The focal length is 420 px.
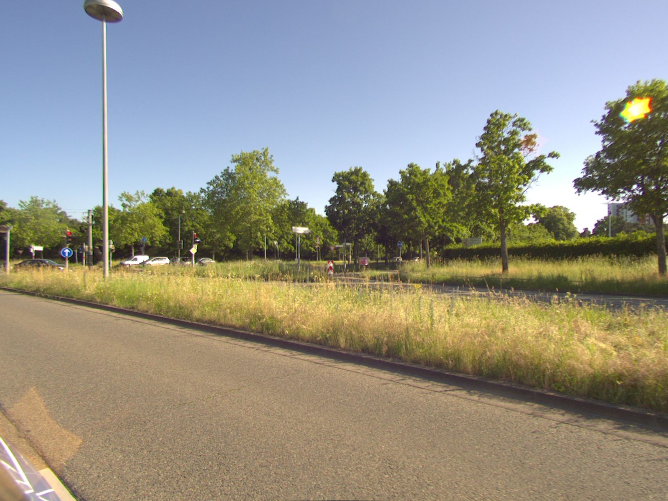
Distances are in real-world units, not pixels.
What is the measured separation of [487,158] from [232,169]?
96.4ft

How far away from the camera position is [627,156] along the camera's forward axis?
20.0 meters

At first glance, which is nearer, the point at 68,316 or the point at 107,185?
the point at 68,316

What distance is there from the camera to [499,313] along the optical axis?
666 centimetres

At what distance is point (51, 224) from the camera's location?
6884 cm

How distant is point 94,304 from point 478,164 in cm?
2665

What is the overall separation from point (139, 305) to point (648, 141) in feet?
77.3

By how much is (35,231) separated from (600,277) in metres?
73.4

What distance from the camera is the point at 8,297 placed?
640 inches

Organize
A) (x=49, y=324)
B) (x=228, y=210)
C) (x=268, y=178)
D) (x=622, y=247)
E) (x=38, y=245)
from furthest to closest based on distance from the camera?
(x=38, y=245) → (x=268, y=178) → (x=228, y=210) → (x=622, y=247) → (x=49, y=324)

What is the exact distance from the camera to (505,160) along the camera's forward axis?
25.6 m

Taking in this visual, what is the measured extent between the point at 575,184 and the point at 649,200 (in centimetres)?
417

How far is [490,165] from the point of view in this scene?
27.9 meters

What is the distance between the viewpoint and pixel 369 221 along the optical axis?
156 ft

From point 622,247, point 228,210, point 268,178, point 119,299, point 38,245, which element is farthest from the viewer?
point 38,245

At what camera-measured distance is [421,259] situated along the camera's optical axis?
4510 cm

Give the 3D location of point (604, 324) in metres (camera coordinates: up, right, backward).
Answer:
(-1.11, 4.19, -6.37)

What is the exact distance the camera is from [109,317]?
10277 mm

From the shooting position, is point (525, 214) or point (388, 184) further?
point (388, 184)

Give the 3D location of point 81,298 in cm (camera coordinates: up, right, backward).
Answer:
(-156, -840, -1402)

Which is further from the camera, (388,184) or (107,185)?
(388,184)

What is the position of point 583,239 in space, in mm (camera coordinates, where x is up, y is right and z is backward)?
(941, 21072, -34871)

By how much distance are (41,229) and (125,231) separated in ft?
38.2
